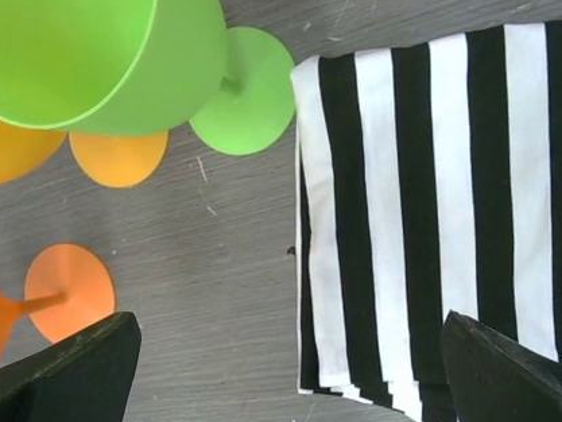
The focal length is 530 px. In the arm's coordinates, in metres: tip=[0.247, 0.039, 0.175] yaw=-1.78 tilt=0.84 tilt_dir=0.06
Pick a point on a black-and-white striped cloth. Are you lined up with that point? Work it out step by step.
Black-and-white striped cloth: at (528, 179)
Where the gripper would land if lowered straight down: (371, 273)
Gap right in the picture ≈ 0.080 m
Gap up in the picture ≈ 0.050 m
Picture right, in the arm's axes = (cos(yaw), sin(yaw)) = (cos(-1.78), sin(-1.78)) = (-0.208, -0.978)
Picture up, in the arm's axes = (-sin(yaw), cos(yaw)) = (0.978, -0.208)
Move = gap right × picture right + gap up × picture up = 0.080 × (-0.208, -0.978) + 0.050 × (0.978, -0.208) = (0.032, -0.089) m
Goal = tip + move = (0.247, 0.039) + (0.032, -0.089) = (0.279, -0.050) m
Length of the move = √(0.032² + (-0.089)²) = 0.095 m
Lined up (within 0.02 m)? 0.095 ≥ 0.02, so no
